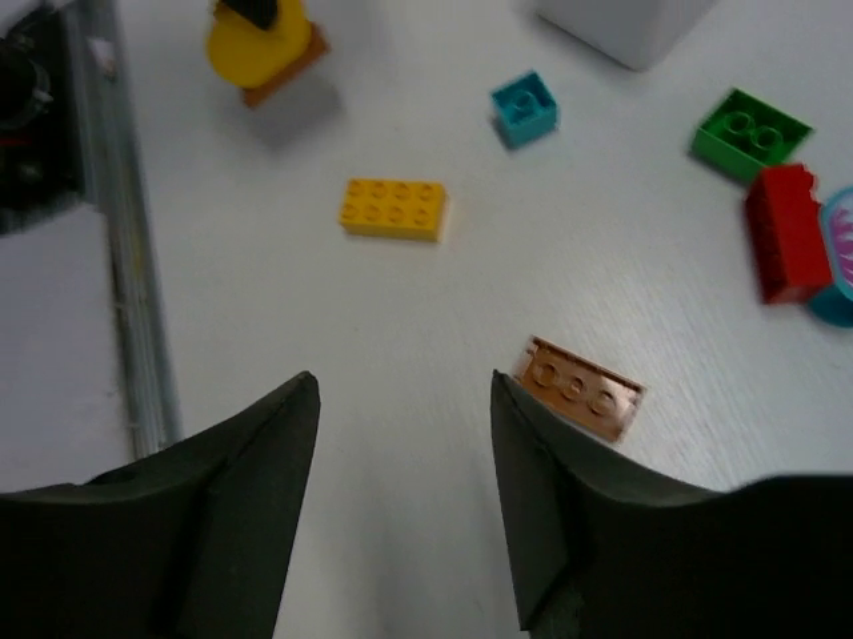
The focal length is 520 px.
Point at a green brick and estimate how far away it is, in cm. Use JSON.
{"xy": [748, 136], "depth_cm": 27.9}
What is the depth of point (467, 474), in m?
0.29
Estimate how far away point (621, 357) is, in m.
0.28
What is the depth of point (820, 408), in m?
0.25
